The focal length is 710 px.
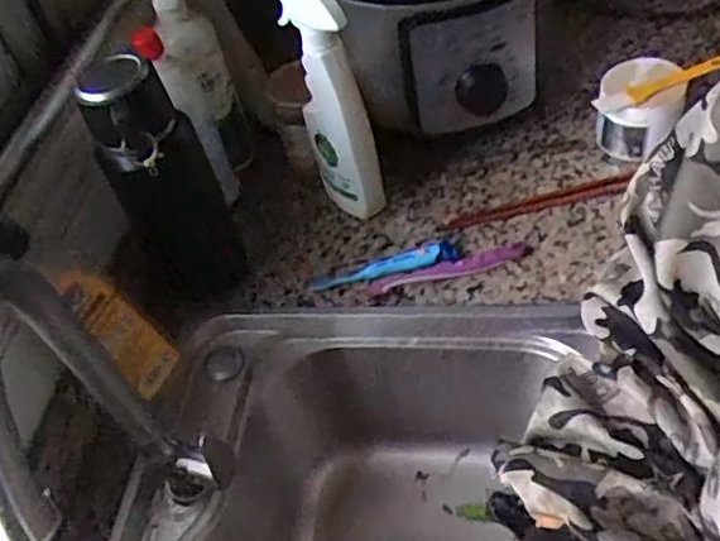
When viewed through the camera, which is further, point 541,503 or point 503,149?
point 503,149

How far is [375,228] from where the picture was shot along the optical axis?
2.328 ft

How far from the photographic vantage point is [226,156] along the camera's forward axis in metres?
0.745

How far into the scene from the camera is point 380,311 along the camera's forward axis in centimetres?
64.6

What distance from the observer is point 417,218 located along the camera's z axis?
0.714 metres

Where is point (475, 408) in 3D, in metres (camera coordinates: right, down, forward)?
(0.113, 0.135, 0.699)

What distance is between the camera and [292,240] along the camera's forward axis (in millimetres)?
730

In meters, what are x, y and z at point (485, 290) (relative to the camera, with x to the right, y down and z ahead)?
(0.114, 0.018, 0.647)

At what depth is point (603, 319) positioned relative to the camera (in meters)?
0.398

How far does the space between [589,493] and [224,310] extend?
420mm

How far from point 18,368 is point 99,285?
3.50 inches

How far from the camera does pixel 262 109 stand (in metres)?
0.739

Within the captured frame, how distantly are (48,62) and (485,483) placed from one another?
57.4 centimetres

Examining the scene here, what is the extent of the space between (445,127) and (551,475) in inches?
18.13

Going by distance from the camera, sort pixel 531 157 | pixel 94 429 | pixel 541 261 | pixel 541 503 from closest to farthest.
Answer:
pixel 541 503
pixel 94 429
pixel 541 261
pixel 531 157

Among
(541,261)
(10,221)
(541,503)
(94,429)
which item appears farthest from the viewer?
(541,261)

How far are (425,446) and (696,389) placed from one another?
16.37 inches

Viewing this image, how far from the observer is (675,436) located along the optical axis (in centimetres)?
35.0

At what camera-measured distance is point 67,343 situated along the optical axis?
0.410 metres

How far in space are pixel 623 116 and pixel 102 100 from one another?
463mm

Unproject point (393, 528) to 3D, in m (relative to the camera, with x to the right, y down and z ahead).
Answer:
(0.034, 0.259, 0.716)

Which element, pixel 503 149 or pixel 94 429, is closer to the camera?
pixel 94 429

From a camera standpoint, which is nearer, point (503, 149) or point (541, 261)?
point (541, 261)
